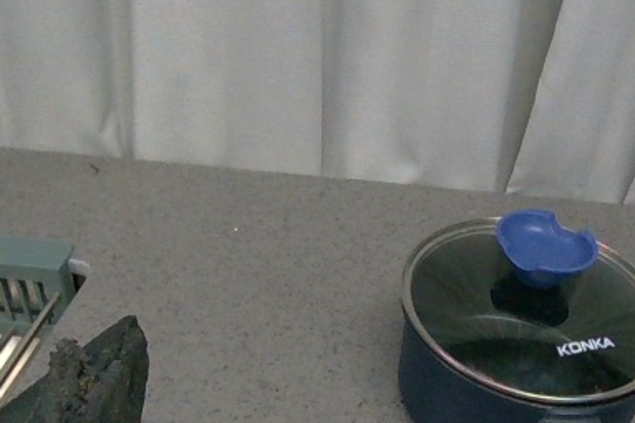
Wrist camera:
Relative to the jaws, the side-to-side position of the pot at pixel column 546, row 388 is 9 centimetres to the right.
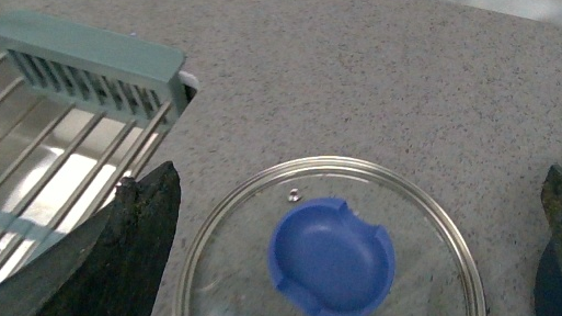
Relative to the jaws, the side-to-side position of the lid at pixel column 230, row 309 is 6 centimetres to the left.
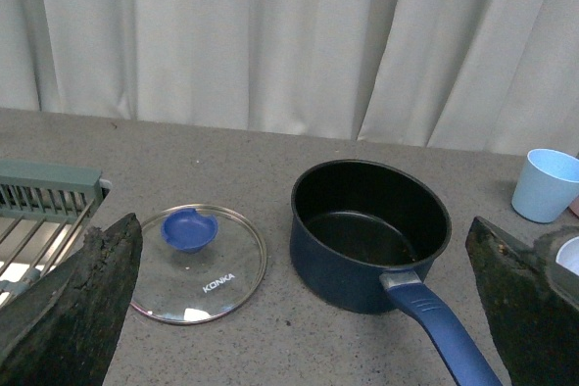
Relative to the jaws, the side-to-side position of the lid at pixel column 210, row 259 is 7 centimetres to the left.
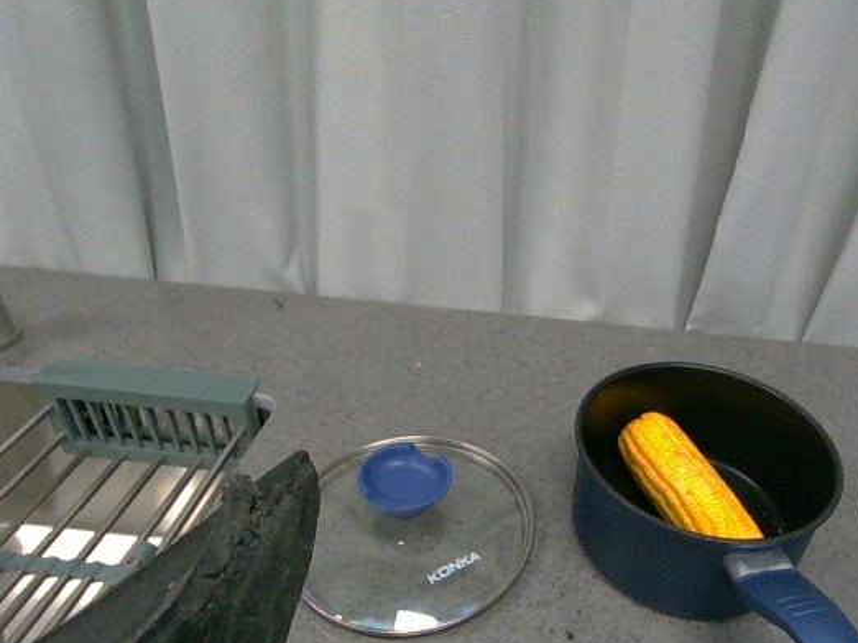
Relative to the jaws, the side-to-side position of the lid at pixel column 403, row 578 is 9 centimetres to the left.
